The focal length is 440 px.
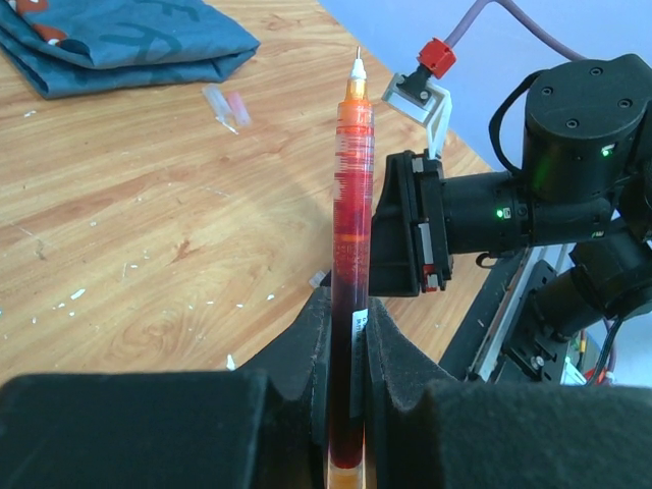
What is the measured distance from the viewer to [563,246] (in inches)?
24.82

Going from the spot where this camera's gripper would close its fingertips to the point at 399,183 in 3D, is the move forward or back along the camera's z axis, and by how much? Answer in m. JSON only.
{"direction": "forward", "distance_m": 0.150}

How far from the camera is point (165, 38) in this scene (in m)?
0.374

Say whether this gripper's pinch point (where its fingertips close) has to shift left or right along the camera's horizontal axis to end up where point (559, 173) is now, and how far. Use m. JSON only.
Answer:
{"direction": "right", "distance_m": 0.119}

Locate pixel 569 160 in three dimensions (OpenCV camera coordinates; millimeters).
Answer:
(127, -44, 220)

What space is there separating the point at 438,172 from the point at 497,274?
0.272 metres

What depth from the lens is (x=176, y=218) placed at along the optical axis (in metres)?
0.337

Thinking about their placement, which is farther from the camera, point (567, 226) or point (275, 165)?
point (275, 165)

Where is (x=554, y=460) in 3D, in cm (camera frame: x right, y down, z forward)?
(1.6, 1.5, 3.0)

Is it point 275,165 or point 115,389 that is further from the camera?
point 275,165

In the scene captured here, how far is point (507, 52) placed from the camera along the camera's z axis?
0.673 meters

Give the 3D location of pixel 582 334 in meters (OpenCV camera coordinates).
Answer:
(0.311, 0.109, 0.511)

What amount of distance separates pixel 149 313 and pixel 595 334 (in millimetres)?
512

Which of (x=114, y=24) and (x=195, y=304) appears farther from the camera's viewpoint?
(x=114, y=24)

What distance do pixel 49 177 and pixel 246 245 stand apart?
0.458 ft

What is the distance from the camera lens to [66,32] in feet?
1.140

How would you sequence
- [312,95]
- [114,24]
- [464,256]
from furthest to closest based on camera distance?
[312,95]
[464,256]
[114,24]

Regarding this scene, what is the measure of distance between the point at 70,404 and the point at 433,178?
27.4 centimetres

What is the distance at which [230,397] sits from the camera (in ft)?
0.111

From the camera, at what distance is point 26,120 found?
0.323m

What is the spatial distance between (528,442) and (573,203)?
0.261 metres

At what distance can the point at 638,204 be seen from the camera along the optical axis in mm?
266

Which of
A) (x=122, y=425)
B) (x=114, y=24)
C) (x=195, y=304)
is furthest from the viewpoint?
(x=114, y=24)

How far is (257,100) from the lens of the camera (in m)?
0.475

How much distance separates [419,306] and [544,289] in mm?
174

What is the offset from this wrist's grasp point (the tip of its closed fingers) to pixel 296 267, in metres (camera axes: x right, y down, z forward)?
(-0.032, -0.001, 0.216)

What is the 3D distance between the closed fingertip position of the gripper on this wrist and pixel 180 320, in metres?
0.177
